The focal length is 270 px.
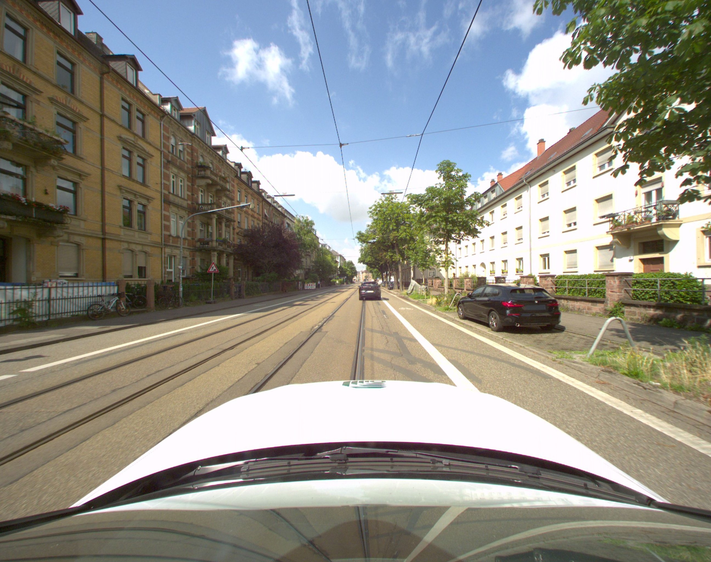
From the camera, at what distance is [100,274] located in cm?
1723

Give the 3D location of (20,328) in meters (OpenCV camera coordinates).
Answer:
(-11.01, 1.58, 8.63)

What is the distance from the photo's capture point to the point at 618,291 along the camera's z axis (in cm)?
928

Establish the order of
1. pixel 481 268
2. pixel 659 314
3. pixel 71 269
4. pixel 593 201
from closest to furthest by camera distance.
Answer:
pixel 659 314, pixel 71 269, pixel 593 201, pixel 481 268

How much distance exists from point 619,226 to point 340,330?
55.0ft

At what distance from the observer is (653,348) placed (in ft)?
17.8

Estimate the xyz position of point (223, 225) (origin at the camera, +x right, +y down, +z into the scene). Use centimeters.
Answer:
(-1468, -569, 2853)

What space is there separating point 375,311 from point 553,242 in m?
16.8

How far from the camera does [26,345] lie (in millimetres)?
6715

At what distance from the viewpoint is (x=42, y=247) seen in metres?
14.2

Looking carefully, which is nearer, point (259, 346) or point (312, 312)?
point (259, 346)

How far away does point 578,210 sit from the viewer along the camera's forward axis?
60.5 feet

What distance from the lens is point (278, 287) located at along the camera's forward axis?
112ft

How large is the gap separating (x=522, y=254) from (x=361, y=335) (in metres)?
23.7

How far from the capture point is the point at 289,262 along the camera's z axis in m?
32.4

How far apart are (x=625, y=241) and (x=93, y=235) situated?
104ft

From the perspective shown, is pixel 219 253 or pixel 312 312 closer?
pixel 312 312

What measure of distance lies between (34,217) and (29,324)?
7.92 m

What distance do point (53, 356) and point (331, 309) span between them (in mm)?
10468

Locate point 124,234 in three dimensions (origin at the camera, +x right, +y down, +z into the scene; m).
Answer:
(-16.68, -3.11, 18.78)

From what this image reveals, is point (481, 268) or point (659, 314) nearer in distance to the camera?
point (659, 314)

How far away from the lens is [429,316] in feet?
38.7

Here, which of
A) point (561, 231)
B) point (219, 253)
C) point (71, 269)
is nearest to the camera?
point (71, 269)
